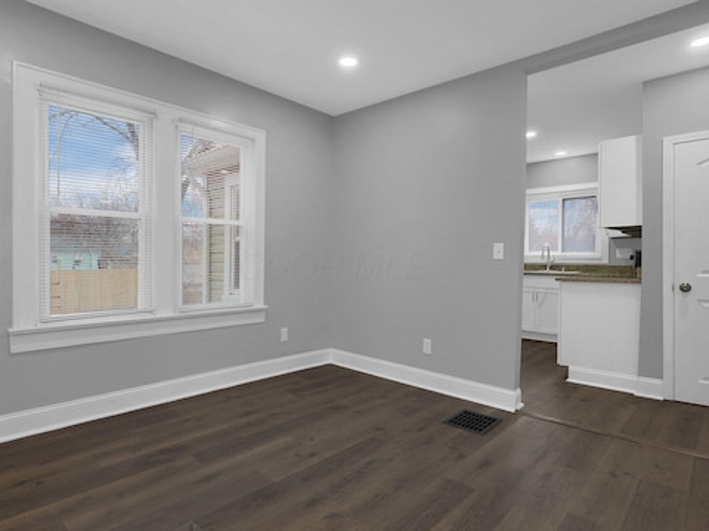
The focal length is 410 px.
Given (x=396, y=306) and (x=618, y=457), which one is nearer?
(x=618, y=457)

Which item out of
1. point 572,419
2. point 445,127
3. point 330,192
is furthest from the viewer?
point 330,192

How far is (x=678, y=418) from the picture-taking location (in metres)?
3.15

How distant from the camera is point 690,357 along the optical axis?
11.3 ft

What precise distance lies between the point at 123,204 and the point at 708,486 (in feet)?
12.9

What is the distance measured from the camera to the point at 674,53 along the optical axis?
3167 millimetres

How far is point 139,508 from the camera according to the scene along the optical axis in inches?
71.3

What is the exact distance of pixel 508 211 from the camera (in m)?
3.32

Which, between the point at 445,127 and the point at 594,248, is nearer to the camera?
the point at 445,127

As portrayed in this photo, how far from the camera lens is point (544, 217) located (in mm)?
6610

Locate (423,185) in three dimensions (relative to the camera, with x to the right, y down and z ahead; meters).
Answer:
(0.62, -0.75, 3.83)

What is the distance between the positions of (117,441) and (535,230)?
630 cm

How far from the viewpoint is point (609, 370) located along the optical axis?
3.89 metres

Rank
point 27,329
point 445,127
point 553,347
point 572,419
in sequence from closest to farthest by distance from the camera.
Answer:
point 27,329 < point 572,419 < point 445,127 < point 553,347

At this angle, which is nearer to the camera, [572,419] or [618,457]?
[618,457]

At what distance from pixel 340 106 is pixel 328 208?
1.06 meters

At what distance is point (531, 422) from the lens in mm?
3019

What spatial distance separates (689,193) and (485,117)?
1.74 meters

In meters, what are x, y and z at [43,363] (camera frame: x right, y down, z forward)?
(-2.02, 0.63, 2.53)

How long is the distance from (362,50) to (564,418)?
10.2 feet

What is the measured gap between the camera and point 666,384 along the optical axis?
355 cm

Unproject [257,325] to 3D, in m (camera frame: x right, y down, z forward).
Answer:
(-0.93, 0.57, 3.82)

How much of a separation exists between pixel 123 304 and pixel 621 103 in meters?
4.88
